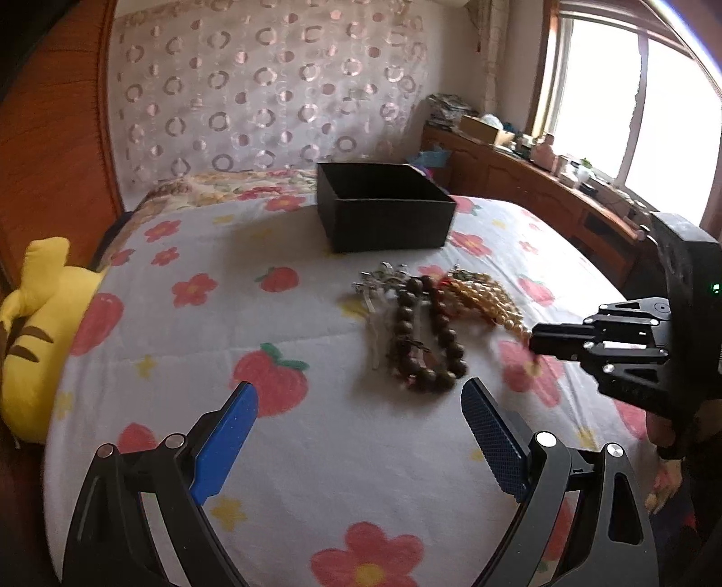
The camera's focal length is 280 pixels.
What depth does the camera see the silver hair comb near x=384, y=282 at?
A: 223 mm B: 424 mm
A: 223 mm
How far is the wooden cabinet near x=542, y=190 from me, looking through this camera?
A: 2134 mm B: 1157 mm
B: 1157 mm
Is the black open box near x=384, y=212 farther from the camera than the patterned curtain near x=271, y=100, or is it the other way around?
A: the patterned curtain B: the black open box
A: the patterned curtain
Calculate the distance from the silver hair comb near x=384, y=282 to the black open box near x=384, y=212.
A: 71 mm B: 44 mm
A: 71 mm
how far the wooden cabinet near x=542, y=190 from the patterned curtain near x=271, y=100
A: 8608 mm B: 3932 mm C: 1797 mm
C: 1797 mm
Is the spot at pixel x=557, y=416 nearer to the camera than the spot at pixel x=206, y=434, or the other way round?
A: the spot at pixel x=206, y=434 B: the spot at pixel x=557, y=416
A: the spot at pixel x=206, y=434
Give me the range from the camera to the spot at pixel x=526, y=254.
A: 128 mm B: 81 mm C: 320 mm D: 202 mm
C: 320 mm
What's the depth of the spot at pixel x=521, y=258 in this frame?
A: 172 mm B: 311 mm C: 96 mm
B: 311 mm
